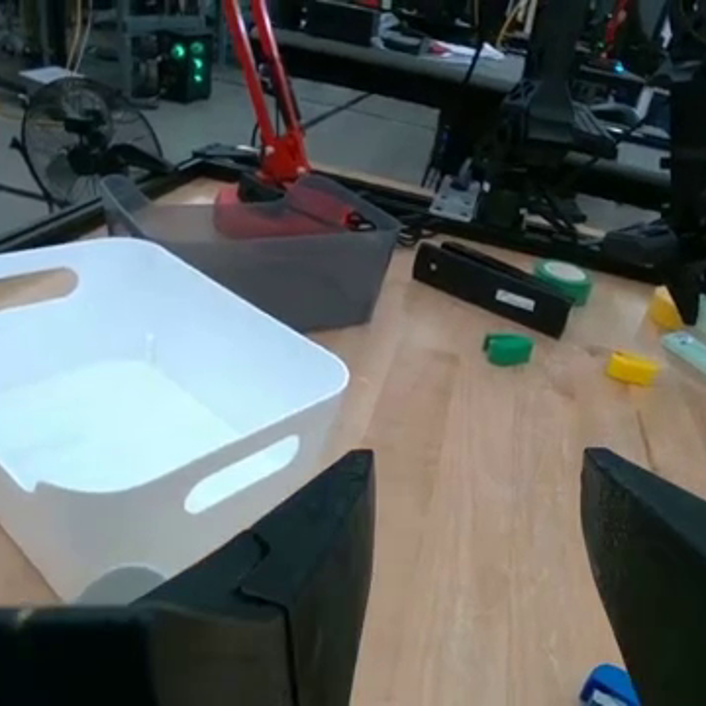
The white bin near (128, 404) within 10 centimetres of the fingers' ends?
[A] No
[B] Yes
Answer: A
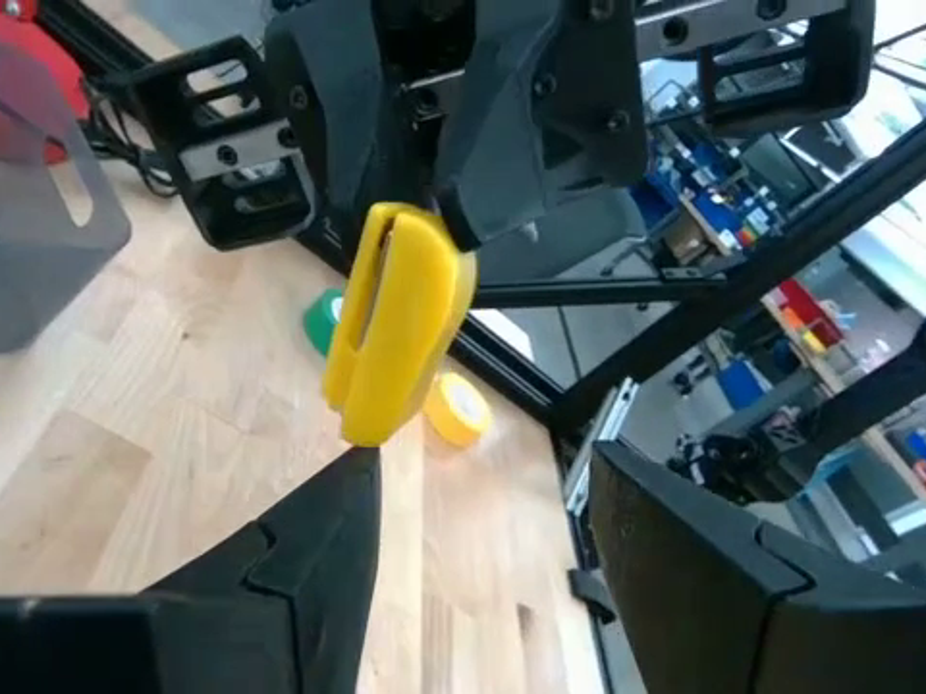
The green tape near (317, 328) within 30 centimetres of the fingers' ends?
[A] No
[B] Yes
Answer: A
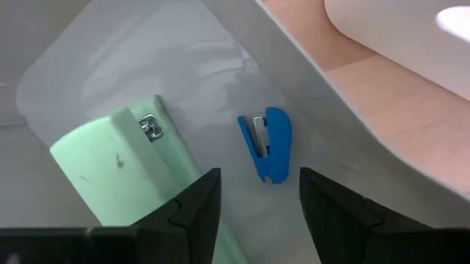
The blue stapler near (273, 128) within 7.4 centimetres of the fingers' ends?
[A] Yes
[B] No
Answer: A
